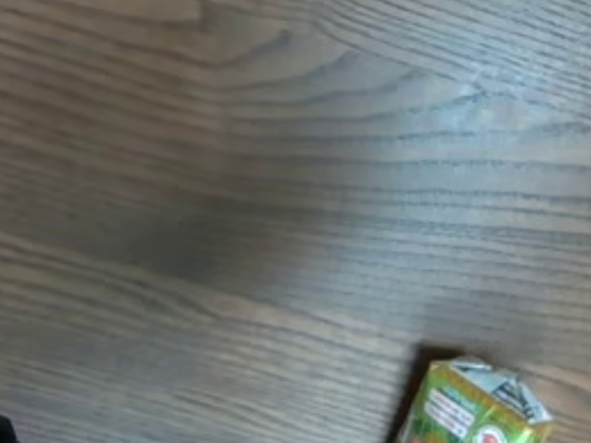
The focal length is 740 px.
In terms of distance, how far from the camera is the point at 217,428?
14.38 inches

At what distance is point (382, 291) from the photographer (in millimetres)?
354

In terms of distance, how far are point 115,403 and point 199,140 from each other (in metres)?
0.129

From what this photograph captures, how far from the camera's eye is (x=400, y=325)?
35.7 centimetres

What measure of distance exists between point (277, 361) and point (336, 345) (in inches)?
1.14

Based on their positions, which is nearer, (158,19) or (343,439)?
(158,19)

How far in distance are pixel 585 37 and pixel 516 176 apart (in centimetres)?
7.4

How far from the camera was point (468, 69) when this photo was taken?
337mm

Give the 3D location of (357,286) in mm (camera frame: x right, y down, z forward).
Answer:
(30, 31, 354)

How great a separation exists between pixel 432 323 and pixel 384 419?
53 mm

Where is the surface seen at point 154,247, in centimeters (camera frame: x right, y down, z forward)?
(-6.3, 1.2, 35.1)

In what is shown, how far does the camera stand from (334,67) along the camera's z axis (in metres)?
0.337

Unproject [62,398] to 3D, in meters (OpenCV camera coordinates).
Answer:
(-0.105, 0.081, 0.363)

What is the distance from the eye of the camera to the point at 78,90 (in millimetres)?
339

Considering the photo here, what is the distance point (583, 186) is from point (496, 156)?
0.046 m

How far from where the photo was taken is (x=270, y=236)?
350 mm

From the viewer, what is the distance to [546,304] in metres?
0.355

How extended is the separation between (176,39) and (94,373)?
15.7 cm

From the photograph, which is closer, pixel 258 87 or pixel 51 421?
pixel 258 87

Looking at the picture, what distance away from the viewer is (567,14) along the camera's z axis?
332 millimetres
